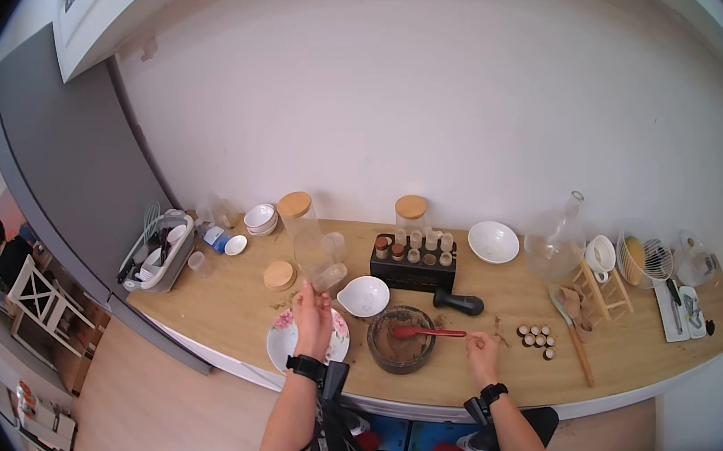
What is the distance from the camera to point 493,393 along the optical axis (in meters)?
0.39

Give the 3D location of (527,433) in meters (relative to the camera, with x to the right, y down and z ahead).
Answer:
(0.260, 0.332, 0.282)

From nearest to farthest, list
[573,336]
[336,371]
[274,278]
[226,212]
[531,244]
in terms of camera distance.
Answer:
[336,371]
[573,336]
[531,244]
[274,278]
[226,212]

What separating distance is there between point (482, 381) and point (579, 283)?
445 millimetres

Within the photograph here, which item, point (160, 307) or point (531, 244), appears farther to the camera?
point (160, 307)

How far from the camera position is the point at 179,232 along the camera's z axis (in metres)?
0.85

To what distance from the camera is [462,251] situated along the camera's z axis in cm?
70.9

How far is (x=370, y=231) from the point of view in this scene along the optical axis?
872 mm

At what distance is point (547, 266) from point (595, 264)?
14.8 centimetres

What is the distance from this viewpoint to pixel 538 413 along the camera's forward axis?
772mm

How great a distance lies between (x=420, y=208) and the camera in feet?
2.35

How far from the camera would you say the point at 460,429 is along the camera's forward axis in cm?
87.3

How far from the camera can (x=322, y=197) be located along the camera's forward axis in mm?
891

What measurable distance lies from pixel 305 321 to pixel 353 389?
222 millimetres

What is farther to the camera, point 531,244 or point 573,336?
point 531,244

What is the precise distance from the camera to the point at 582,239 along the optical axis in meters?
0.55

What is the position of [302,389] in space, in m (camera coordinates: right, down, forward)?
(-0.095, 0.258, 0.372)

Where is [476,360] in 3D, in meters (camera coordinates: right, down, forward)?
(0.227, 0.270, 0.467)

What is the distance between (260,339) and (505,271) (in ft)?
2.20

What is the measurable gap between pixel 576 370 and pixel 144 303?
54.30 inches

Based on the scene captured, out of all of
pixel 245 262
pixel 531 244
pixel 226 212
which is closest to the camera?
pixel 531 244

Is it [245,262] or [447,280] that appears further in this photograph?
[245,262]

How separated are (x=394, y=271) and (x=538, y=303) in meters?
0.40
